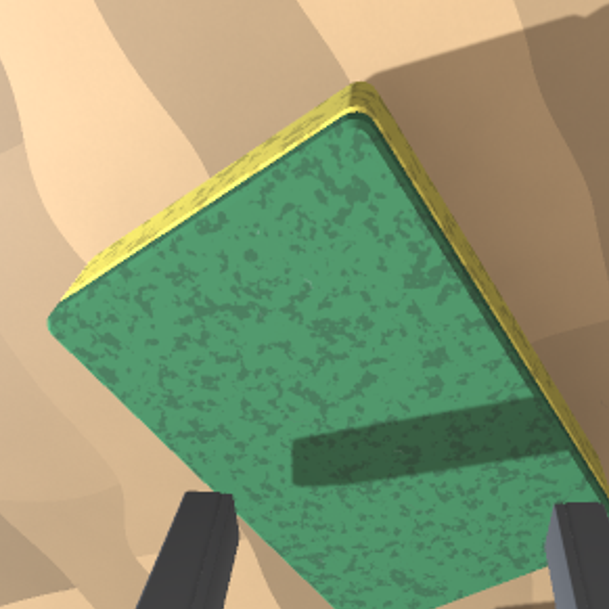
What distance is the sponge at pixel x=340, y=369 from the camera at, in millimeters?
133
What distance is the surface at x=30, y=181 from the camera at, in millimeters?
149
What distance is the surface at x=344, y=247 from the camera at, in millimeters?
121
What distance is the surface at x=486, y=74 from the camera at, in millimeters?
130
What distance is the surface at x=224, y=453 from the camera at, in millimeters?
145
